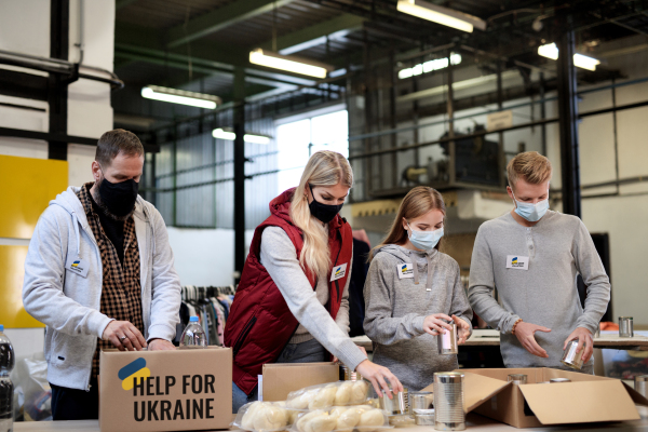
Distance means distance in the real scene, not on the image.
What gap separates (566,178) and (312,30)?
20.0 ft

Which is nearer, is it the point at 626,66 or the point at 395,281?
the point at 395,281

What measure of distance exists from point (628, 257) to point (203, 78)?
30.0ft

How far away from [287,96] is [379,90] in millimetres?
2058

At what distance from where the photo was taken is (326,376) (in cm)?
171

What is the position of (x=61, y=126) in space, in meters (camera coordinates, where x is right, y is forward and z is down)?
(-1.99, 4.58, -0.67)

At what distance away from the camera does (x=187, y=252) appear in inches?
539

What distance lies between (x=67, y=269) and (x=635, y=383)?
177cm

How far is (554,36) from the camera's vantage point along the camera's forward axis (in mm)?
8258

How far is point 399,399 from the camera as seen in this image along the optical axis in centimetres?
166

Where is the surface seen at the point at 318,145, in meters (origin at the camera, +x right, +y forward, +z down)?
(-0.12, 12.69, -1.48)

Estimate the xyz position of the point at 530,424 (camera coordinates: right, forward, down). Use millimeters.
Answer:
(535, 1565, 541)

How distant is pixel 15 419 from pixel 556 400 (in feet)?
13.6

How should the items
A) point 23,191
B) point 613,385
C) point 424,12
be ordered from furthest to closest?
1. point 424,12
2. point 23,191
3. point 613,385

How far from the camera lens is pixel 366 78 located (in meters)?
12.3

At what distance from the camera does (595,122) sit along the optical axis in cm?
1158

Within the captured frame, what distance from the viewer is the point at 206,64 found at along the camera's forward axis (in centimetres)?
1242

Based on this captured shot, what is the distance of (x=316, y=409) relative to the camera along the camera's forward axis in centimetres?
147

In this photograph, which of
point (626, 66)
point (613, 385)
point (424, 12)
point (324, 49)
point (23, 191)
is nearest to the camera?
point (613, 385)

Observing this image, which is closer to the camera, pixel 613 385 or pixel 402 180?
pixel 613 385

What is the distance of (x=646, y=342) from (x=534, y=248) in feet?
4.84

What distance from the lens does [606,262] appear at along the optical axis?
33.2ft

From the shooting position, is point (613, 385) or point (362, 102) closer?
point (613, 385)
